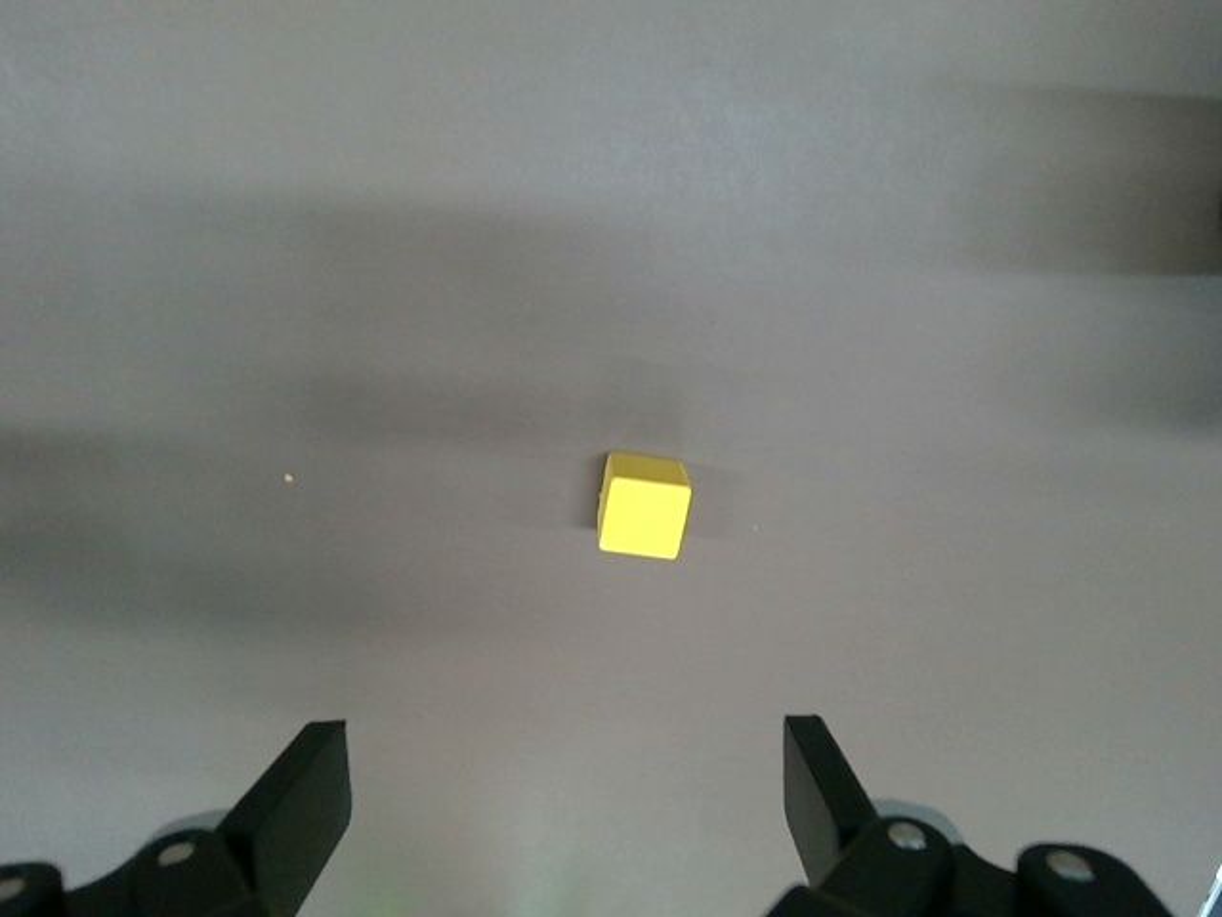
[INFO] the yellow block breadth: 5 cm
